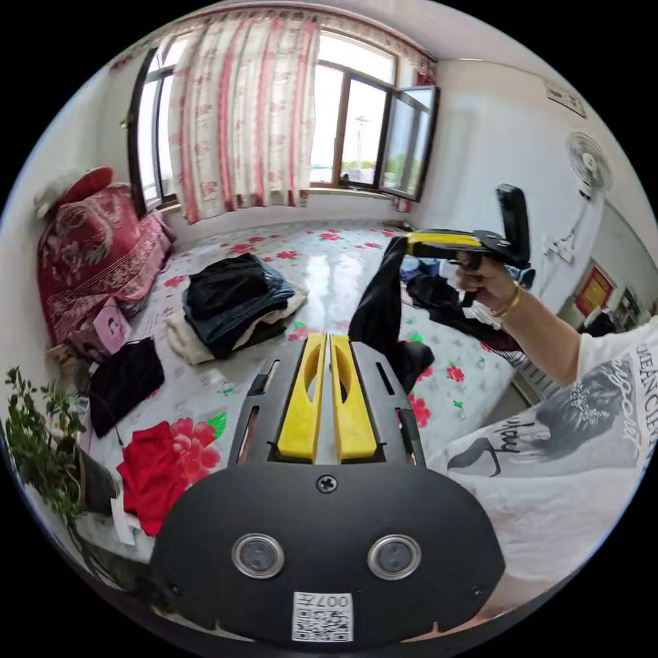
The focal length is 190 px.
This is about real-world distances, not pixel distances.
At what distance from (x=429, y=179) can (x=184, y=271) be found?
275.9 centimetres

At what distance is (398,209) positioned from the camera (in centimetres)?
212.2

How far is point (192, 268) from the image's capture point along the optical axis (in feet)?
3.749

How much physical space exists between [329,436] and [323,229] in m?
1.929

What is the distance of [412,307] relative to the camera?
3.233ft

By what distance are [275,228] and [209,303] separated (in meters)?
1.550

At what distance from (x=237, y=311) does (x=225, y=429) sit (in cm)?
37.5

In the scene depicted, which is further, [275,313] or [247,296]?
[275,313]

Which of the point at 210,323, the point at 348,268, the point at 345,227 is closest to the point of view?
the point at 210,323

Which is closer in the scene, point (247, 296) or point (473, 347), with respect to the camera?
point (247, 296)

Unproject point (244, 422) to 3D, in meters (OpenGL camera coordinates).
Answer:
(-0.035, -0.034, -0.067)

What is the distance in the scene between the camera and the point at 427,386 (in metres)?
0.639

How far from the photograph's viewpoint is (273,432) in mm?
65

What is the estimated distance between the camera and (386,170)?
74.21 inches

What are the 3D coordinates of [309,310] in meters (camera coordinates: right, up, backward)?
(-0.106, 0.119, -0.894)

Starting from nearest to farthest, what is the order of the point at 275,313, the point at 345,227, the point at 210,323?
1. the point at 210,323
2. the point at 275,313
3. the point at 345,227

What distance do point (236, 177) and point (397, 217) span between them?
2036mm

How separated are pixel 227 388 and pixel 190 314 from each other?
293mm

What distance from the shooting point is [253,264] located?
0.673 meters

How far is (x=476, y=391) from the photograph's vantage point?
0.630 metres

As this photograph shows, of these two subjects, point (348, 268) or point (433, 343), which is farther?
point (348, 268)

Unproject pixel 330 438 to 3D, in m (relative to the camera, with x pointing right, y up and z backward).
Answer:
(-0.006, -0.285, -0.492)

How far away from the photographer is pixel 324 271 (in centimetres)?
117.9
